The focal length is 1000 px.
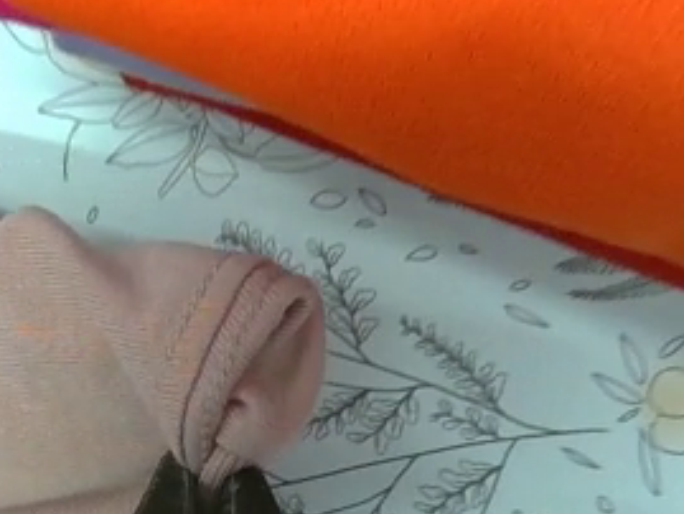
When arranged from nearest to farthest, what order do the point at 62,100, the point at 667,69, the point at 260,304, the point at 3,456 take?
the point at 667,69, the point at 260,304, the point at 3,456, the point at 62,100

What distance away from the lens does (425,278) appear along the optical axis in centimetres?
20.2

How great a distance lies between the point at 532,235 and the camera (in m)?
0.20

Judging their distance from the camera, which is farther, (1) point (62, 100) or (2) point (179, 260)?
(1) point (62, 100)

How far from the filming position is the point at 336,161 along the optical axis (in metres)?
0.20

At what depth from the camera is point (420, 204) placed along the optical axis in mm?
202

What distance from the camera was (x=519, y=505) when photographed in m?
0.20

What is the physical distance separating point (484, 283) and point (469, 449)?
33 mm

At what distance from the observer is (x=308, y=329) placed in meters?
0.15

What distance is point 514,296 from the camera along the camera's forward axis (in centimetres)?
20.3

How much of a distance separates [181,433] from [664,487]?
0.11m

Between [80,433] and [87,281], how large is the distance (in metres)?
0.03

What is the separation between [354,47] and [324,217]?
0.10 metres

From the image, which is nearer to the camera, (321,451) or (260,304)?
(260,304)

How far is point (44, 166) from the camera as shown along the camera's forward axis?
199 mm

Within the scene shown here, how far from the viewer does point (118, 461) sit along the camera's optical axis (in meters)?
0.16

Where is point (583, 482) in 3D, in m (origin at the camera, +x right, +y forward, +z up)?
(0.048, 0.204, -0.045)

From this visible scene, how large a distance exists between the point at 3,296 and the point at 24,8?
0.06 metres

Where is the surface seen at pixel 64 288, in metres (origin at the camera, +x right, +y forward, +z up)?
(-0.043, 0.153, -0.005)

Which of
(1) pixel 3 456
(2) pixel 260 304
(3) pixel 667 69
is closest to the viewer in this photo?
(3) pixel 667 69

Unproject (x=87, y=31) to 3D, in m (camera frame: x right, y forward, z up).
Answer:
(-0.029, 0.115, 0.026)

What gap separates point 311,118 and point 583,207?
30 millimetres

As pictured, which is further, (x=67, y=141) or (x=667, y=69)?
(x=67, y=141)
